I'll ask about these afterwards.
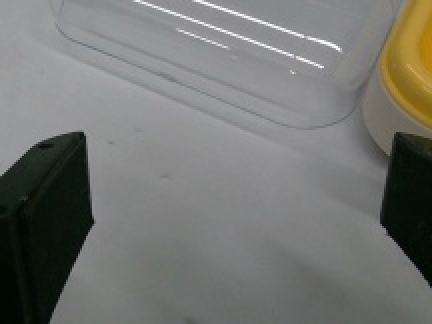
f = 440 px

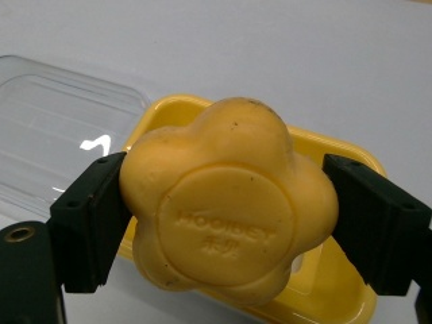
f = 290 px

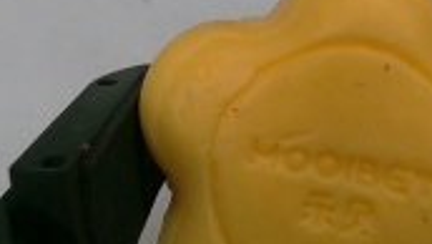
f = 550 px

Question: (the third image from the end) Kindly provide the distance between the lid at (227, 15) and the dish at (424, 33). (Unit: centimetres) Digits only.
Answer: 8.2

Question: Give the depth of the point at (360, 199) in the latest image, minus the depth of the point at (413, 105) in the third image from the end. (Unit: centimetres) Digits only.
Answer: -4.6

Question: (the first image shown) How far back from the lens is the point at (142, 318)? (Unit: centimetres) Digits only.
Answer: 11.4

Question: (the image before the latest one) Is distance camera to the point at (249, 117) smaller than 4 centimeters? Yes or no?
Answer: no

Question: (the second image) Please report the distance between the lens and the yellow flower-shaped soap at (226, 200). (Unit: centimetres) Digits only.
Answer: 6.9

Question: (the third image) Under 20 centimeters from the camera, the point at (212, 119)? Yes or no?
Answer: yes

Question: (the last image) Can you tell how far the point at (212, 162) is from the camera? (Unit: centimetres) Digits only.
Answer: 7.1

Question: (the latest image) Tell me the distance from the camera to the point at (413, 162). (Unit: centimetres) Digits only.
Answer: 6.6

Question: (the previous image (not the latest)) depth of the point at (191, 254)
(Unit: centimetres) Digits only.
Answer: 7.3

